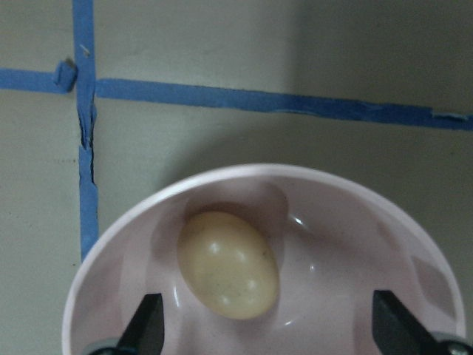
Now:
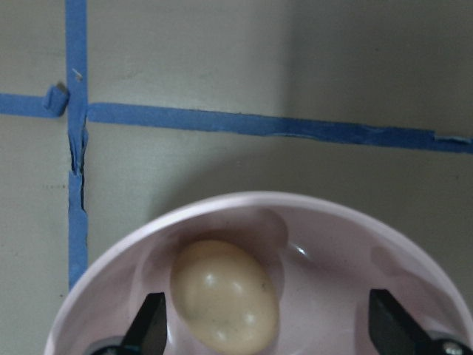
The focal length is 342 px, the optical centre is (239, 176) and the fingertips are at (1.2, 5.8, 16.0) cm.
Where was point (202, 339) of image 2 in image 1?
[207, 302]
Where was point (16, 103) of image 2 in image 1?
[27, 78]
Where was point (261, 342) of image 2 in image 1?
[261, 306]
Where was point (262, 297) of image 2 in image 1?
[263, 264]
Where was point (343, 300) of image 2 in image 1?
[340, 269]
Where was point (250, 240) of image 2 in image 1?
[252, 212]
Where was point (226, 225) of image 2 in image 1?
[229, 198]
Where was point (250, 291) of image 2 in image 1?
[252, 259]
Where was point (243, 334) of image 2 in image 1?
[245, 298]
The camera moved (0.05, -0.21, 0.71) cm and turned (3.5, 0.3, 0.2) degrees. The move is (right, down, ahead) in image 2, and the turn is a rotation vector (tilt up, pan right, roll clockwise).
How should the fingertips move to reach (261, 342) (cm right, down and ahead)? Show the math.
In image 1: (261, 306)
Lens distortion: small
With the camera's turn undone = (261, 306) rotated by (-3.5, -0.3, -0.2) degrees = (260, 330)
Shift in y = 330 - 342 = -12 px
Pixels from centre = 330 - 176 = 154 px
Depth = (focal length * move down - pixels from centre * move ahead) / shift = (342 * (-0.21) - 154 * 0.71) / (-12) = (-71.82 - 109.34) / (-12) = -181.16 / (-12) = 15.1 cm
Right of the camera = (x - centre x) * depth / focal length = (261 - 239) * 15.1 / 342 = 1.0 cm
Down from the camera = (y - centre y) * depth / focal length = (342 - 176) * 15.1 / 342 = 7.3 cm
Offset = (right, down, depth) - fingertips = (1.0, 7.3, 15.1) - (1.2, 5.8, 16.0) = (-0.2, 1.5, -0.9) cm
Between the fingers? maybe
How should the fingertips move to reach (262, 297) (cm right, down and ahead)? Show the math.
In image 1: (263, 264)
Lens distortion: small
With the camera's turn undone = (263, 264) rotated by (-3.5, -0.3, -0.2) degrees = (262, 287)
Shift in y = 287 - 297 = -10 px
Pixels from centre = 287 - 176 = 111 px
Depth = (focal length * move down - pixels from centre * move ahead) / shift = (342 * (-0.21) - 111 * 0.71) / (-10) = (-71.82 - 78.81) / (-10) = -150.63 / (-10) = 15.1 cm
Right of the camera = (x - centre x) * depth / focal length = (262 - 239) * 15.1 / 342 = 1.0 cm
Down from the camera = (y - centre y) * depth / focal length = (297 - 176) * 15.1 / 342 = 5.3 cm
Offset = (right, down, depth) - fingertips = (1.0, 5.3, 15.1) - (1.2, 5.8, 16.0) = (-0.2, -0.5, -0.9) cm
Between the fingers? yes
